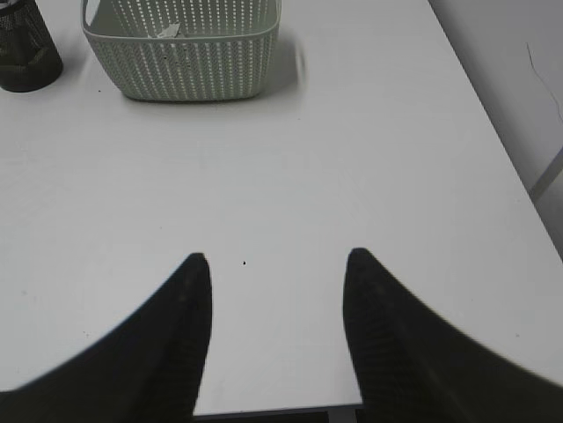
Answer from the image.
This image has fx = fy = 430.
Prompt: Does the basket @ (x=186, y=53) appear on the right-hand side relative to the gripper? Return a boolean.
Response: False

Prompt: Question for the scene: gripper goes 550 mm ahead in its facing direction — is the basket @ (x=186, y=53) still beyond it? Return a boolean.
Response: False

